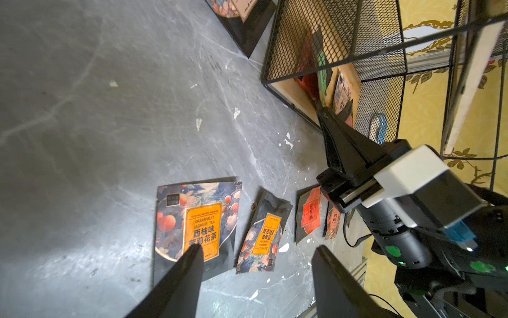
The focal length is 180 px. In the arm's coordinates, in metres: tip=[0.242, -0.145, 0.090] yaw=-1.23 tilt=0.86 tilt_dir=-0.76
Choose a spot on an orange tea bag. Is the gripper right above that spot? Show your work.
Orange tea bag: pixel (197, 220)
Where the gripper would land: (188, 209)
Gap right in the image ≈ 0.008 m
Gap up in the image ≈ -0.011 m
Image right, in the arm's axes = (cos(yaw), sin(yaw)) = (cos(-1.23), sin(-1.23)) = (0.334, -0.942)
Image up, in the arm's axes = (-sin(yaw), cos(yaw)) = (0.942, 0.334)
Move = gap right · image right + gap up · image up = 0.008 · (0.334, -0.942) + (-0.011) · (0.942, 0.334) = (-0.008, -0.011) m
Goal = tip + move = (0.242, -0.145) + (-0.008, -0.011) = (0.234, -0.156) m
Distance to move = √((-0.008)² + (-0.011)²) = 0.014 m
Lined up (within 0.02 m)? 0.014 < 0.02, so yes
